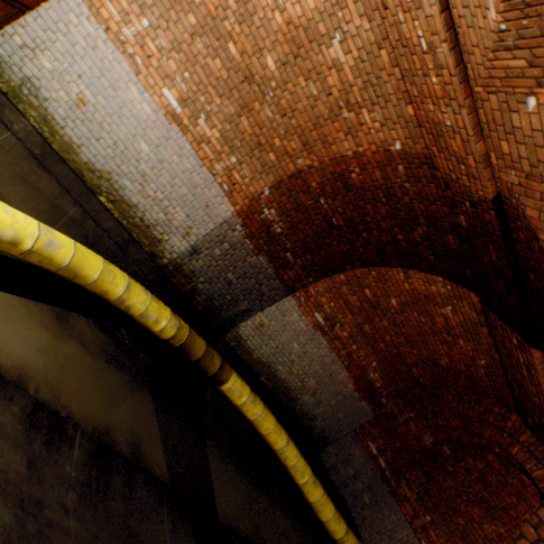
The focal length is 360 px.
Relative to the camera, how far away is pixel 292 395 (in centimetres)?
860

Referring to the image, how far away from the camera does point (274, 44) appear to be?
451 cm

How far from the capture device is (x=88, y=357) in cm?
421

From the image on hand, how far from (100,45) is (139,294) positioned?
3.37 meters

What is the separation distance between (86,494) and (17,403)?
929 millimetres

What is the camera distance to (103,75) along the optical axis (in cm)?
455

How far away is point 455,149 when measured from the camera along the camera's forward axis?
12.7 feet

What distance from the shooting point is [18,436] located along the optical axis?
2.70 meters

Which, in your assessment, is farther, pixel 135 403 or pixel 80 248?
pixel 135 403

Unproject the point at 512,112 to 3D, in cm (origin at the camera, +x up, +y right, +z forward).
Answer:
(136, 202, 309)

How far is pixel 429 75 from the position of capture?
347cm

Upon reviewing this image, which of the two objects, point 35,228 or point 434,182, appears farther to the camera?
point 434,182

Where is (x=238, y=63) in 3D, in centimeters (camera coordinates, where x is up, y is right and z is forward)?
(292, -48, 475)

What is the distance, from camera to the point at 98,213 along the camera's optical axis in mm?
5330

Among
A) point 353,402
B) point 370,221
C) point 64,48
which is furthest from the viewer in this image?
point 353,402

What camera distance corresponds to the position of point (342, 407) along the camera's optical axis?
926 centimetres

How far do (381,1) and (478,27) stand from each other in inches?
43.7

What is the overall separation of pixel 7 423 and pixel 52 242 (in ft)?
5.50

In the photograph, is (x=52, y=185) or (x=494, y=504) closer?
(x=52, y=185)

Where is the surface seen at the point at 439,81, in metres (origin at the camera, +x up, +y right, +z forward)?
(1.83, 1.58, 3.40)

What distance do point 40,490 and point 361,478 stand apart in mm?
8356

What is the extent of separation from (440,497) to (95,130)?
9933mm

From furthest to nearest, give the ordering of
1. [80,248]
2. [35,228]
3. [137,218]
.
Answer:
[137,218]
[80,248]
[35,228]
